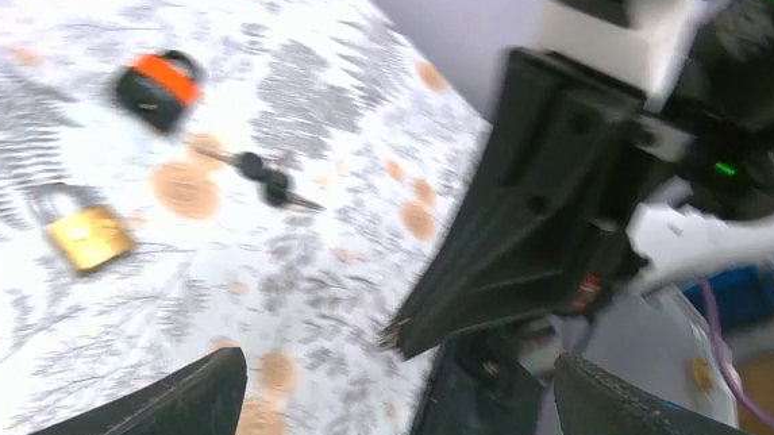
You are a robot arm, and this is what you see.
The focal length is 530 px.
Query: After a vertical flip of this frame, where would the brass padlock located at column 88, row 234 appear: right or left?
Result: left
Query: To centre the orange padlock located at column 160, row 83 in the photo, should the camera be panned right or left?
Result: left
Query: For the longest reach from an image edge to the brass padlock located at column 88, row 234, should the arm enter from the left or right edge?
Result: right
